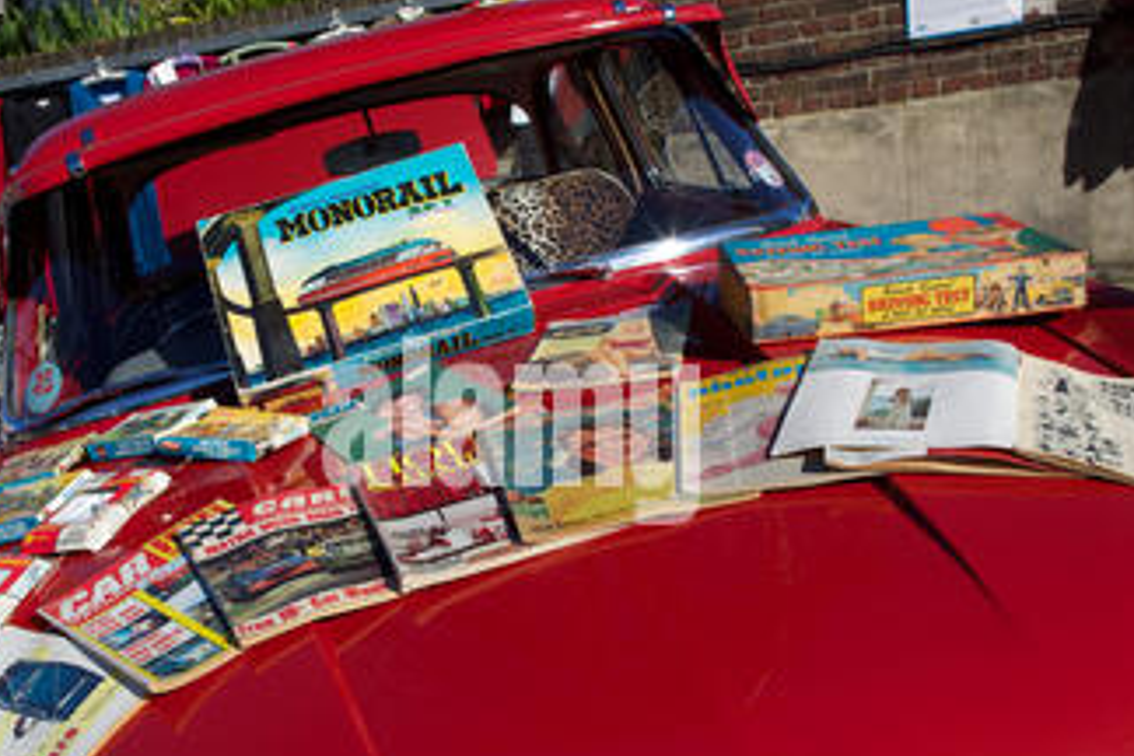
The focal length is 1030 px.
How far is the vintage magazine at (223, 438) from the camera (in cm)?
176.6
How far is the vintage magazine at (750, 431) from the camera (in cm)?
145.8
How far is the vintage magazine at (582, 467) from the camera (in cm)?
144.0
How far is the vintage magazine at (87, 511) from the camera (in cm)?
167.8
